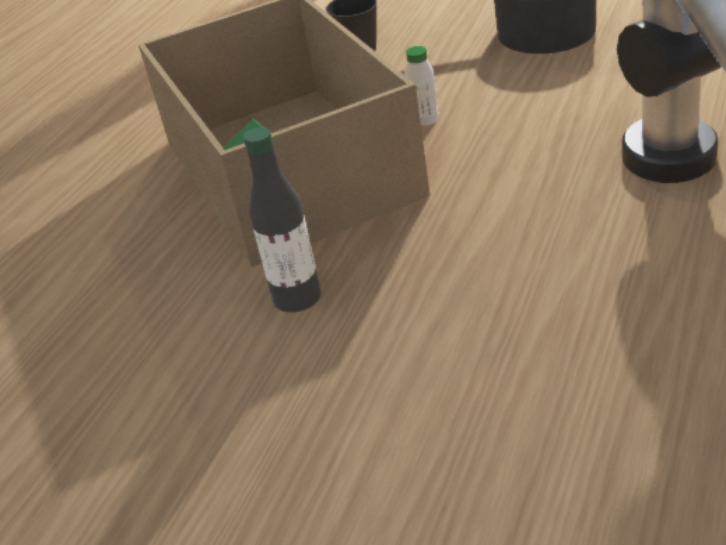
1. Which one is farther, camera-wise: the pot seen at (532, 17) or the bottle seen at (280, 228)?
the pot
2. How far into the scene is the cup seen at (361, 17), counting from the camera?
1.65 m
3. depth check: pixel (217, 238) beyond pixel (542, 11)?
no
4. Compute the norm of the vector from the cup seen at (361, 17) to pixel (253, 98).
0.23 m
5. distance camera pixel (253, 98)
1.59 m
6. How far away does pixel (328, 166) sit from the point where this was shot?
1.26 m
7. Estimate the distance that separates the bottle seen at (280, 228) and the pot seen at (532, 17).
0.68 m
